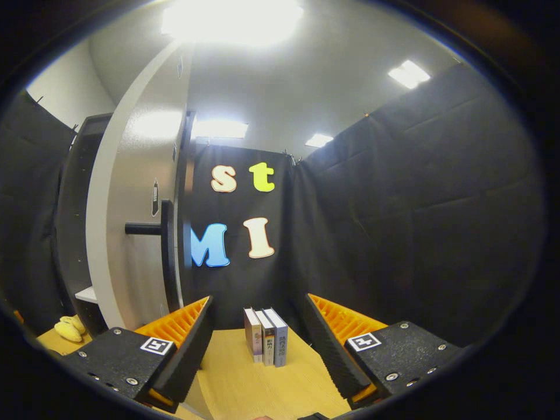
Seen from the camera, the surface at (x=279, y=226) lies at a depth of 51in.
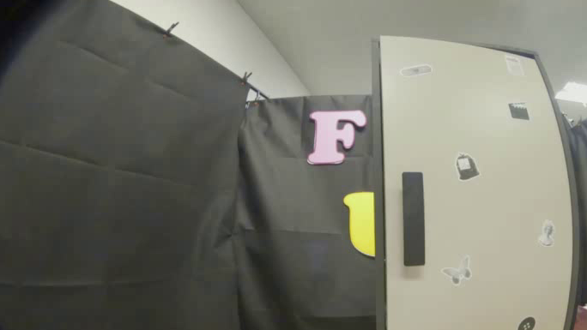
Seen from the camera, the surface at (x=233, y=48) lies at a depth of 85in.
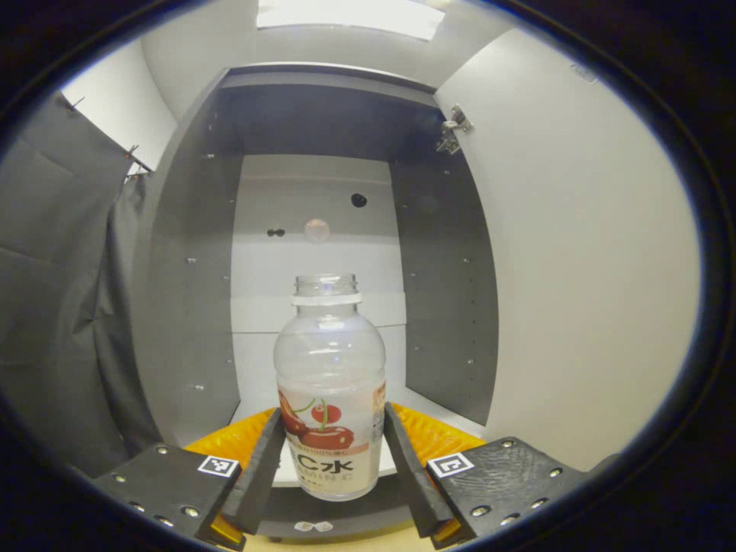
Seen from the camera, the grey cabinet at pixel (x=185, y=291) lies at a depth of 8in.
